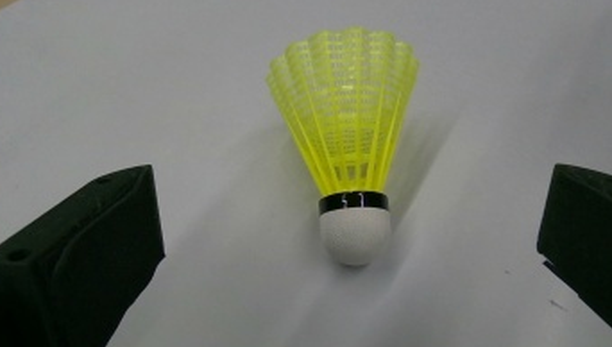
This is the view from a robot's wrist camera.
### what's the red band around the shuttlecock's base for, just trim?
The band around the base is black, not red.

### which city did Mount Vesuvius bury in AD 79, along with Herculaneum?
The eruption buried Pompeii.

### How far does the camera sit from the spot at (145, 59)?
23.9 cm.

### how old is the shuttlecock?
Can't tell from the photo

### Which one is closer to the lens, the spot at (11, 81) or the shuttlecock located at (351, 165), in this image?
The shuttlecock located at (351, 165).

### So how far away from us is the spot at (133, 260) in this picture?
8.0 cm.

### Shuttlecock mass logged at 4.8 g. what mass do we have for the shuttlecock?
The shuttlecock's mass is logged as 4.8 g.

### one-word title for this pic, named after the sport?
Badminton

